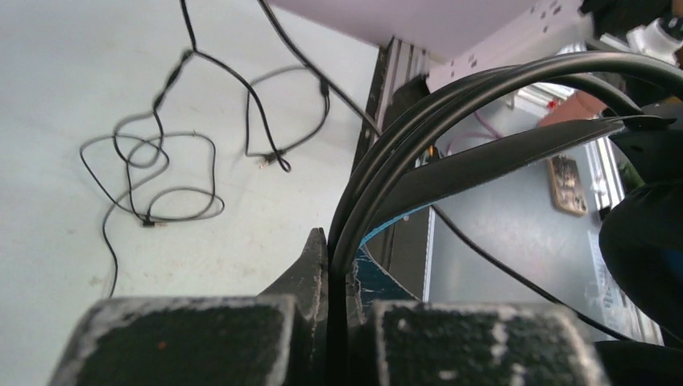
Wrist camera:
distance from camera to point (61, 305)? 38.0cm.
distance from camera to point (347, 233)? 10.1cm.
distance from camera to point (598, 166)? 79.3cm.
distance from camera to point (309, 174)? 55.6cm.
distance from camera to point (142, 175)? 47.3cm.
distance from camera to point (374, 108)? 66.6cm.
